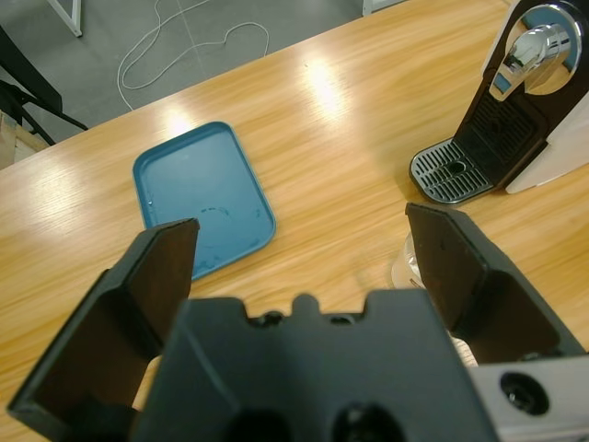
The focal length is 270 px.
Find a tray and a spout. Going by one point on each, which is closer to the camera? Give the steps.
Tray: at (204, 198), depth ≈ 40.1 cm
Spout: at (529, 51), depth ≈ 19.8 cm
Compare the depths: 19.8 < 40.1
Closer: spout
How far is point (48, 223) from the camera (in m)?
0.422
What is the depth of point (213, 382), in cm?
4.4
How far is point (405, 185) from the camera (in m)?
0.368
